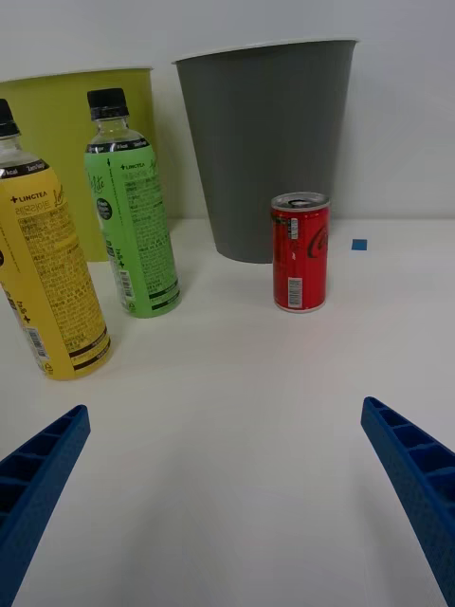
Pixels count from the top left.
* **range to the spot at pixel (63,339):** 28.8 centimeters.
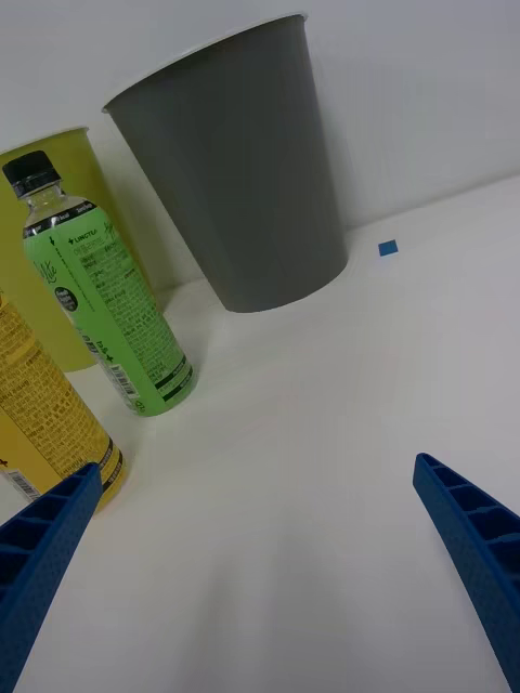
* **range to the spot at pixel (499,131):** 48.9 centimeters.
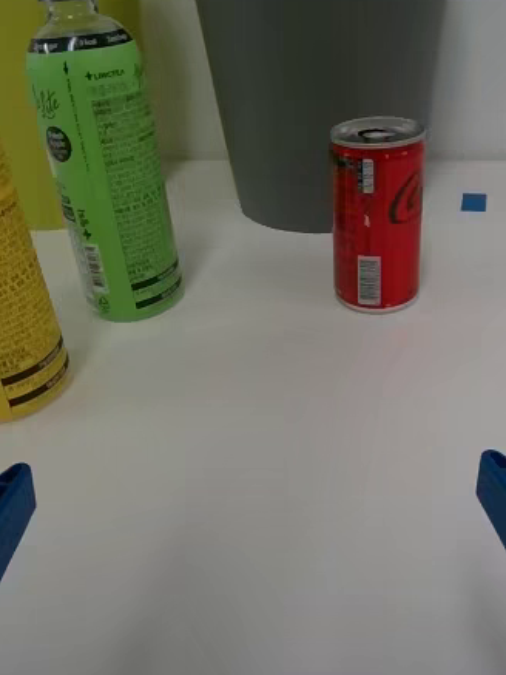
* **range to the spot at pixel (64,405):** 32.2 centimeters.
